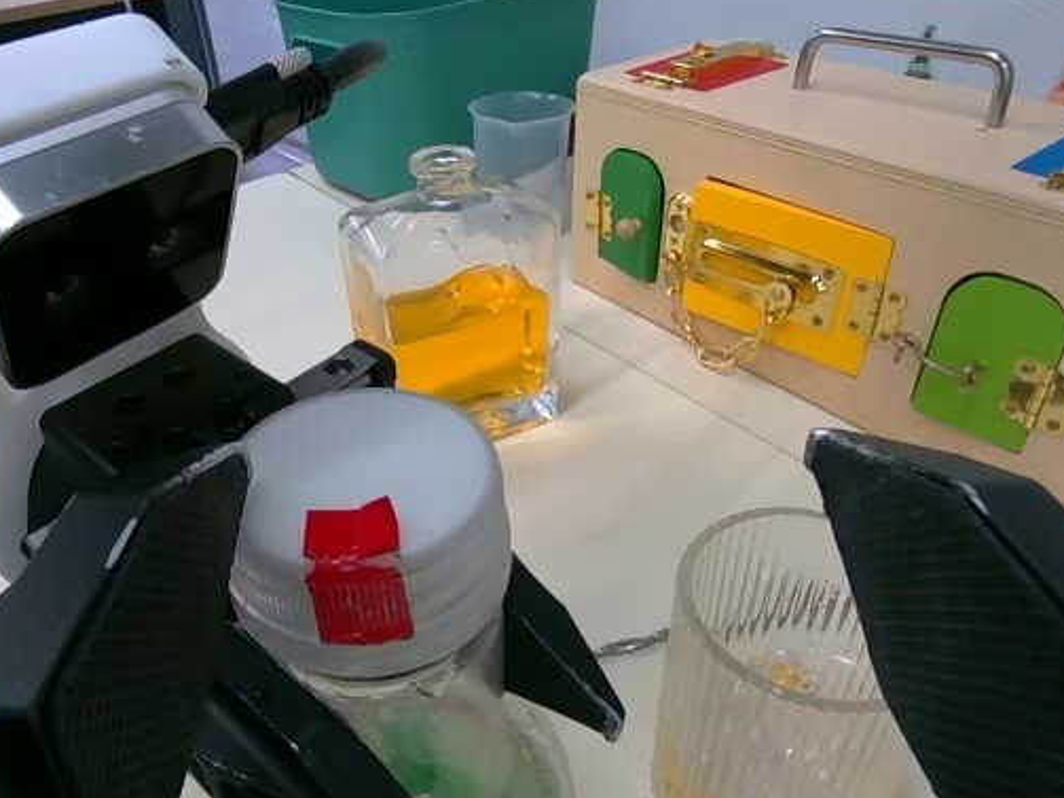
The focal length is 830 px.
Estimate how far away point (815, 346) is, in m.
0.401
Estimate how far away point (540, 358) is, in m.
0.408
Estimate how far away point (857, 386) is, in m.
0.391
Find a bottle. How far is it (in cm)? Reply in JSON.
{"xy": [453, 261], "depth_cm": 36.5}
